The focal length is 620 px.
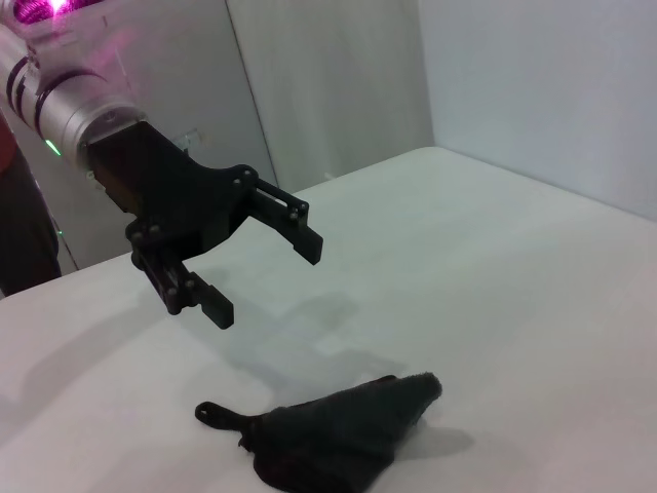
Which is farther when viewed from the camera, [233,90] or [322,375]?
[233,90]

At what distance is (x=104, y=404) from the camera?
0.476 meters

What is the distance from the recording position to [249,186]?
36.3 centimetres

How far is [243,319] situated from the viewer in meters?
0.538

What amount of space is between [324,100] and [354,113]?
5.45 inches

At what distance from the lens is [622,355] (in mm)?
414

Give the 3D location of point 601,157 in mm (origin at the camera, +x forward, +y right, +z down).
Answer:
(579, 245, -84)

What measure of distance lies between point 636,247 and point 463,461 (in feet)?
0.888

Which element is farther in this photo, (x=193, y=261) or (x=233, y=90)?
(x=233, y=90)

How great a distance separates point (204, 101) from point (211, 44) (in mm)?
160

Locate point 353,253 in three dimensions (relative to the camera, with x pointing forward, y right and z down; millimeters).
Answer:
(605, 18, 5)

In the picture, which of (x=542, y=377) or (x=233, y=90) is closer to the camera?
(x=542, y=377)

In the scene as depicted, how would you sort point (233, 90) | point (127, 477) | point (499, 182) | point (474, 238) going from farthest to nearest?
1. point (233, 90)
2. point (499, 182)
3. point (474, 238)
4. point (127, 477)

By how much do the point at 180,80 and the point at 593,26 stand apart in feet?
4.731

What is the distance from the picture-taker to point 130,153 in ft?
1.172

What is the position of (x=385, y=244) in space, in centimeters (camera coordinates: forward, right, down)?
(60.8, 4.9, -0.3)

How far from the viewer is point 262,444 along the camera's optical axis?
0.388 metres

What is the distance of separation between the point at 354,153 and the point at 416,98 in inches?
12.83

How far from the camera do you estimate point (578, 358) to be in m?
0.419

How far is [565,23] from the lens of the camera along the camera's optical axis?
0.562 m

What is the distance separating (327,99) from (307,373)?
1077 mm

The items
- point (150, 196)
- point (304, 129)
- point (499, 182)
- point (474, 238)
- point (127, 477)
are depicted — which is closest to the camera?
point (150, 196)

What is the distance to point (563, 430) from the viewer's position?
0.368 meters
